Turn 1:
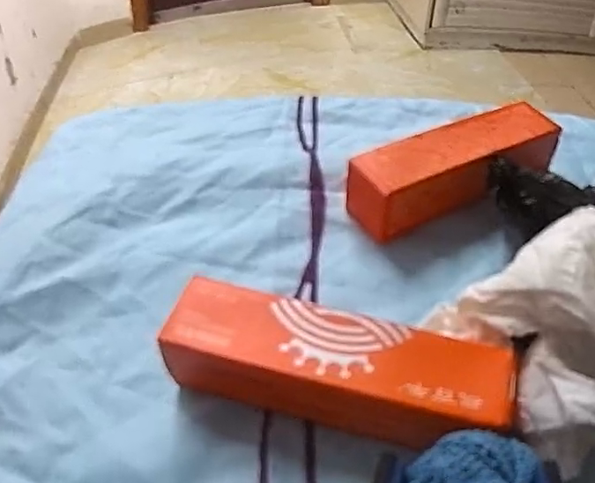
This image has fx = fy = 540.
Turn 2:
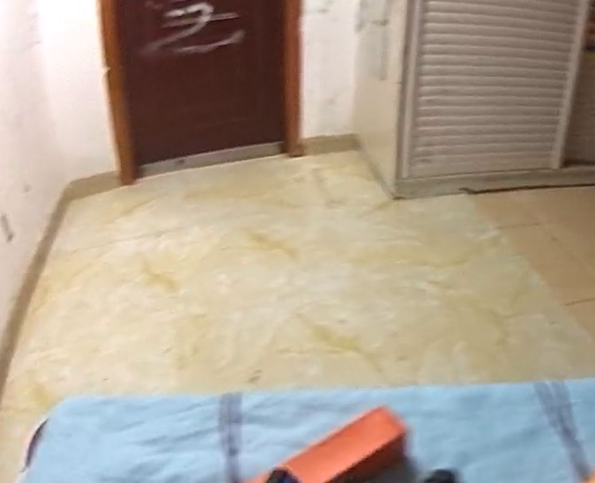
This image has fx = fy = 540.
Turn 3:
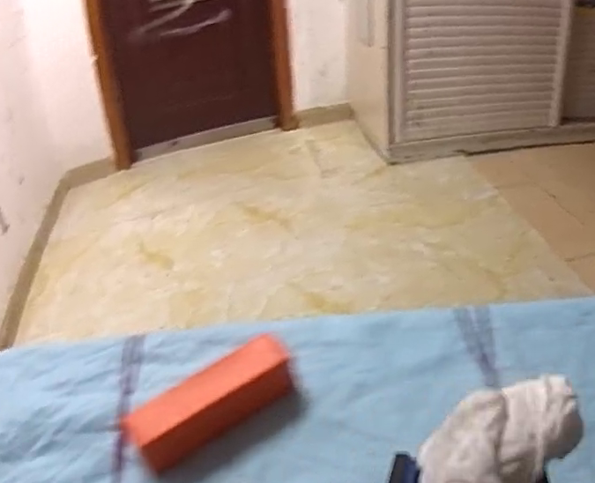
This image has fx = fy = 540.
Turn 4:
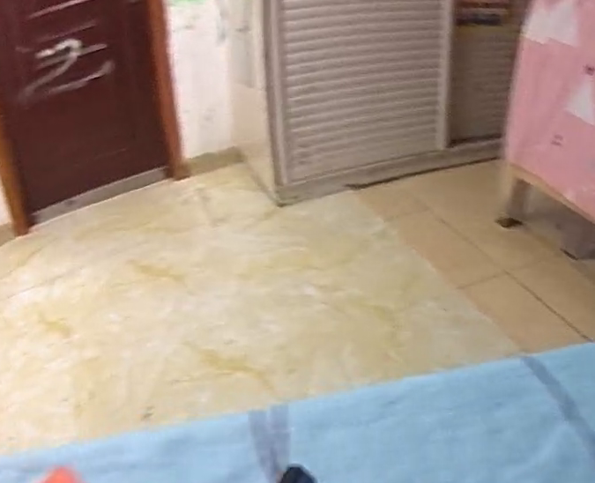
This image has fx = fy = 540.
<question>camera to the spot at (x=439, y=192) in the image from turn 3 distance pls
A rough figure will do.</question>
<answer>About 6 ft.</answer>
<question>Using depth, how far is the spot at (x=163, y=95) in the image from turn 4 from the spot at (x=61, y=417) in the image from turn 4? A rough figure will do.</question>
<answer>Roughly 5 ft.</answer>
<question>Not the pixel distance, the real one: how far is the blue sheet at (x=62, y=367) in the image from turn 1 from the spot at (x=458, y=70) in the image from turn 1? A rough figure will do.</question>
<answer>It comes to 6 ft.</answer>
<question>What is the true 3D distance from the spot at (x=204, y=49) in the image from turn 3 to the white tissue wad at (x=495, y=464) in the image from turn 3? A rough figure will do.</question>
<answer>Around 9 ft, point to point.</answer>
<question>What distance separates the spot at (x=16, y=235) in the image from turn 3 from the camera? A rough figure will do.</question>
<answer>Estimated at 6 ft.</answer>
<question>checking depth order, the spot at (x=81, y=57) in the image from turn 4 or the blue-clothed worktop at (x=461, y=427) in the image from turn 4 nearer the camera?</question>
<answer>The blue-clothed worktop at (x=461, y=427) in the image from turn 4.</answer>
